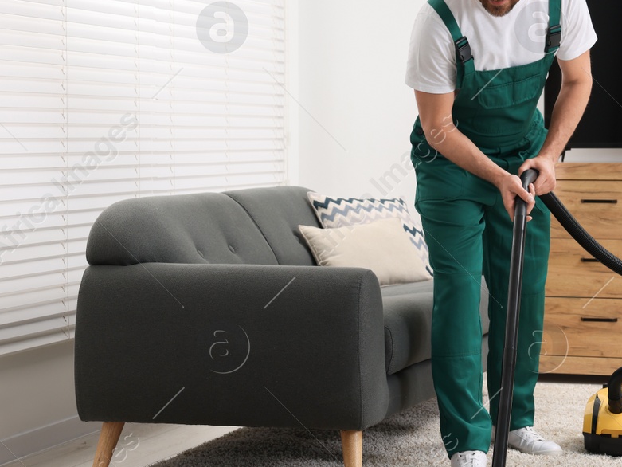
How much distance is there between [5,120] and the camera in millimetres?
3111

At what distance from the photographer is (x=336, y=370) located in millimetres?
2597

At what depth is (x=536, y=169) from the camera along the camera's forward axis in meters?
2.70

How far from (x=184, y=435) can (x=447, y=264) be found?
1.08 m

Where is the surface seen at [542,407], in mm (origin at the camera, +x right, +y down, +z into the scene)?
(713, 535, 3624)

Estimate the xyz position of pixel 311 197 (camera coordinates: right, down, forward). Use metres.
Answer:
(0.00, -0.11, 3.75)

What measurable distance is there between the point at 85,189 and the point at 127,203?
646 mm

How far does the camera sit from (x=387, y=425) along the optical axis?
335 cm

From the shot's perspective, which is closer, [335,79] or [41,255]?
[41,255]

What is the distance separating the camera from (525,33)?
2.68m

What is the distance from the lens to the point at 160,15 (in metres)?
3.80

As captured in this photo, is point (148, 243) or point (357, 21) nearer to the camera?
point (148, 243)

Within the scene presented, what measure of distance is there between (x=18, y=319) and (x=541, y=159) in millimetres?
1458

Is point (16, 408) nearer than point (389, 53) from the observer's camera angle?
Yes

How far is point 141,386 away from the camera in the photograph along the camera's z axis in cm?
273

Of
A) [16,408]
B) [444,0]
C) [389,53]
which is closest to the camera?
[444,0]

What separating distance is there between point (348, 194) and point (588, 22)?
2226 millimetres

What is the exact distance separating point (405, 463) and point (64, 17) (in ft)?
5.07

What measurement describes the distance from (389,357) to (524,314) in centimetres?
40

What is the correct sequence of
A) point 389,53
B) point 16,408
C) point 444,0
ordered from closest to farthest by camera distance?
point 444,0, point 16,408, point 389,53

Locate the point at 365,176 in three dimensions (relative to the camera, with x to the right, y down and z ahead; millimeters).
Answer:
(225, -236, 4884)

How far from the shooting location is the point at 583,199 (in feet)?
13.5

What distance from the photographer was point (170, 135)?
388cm
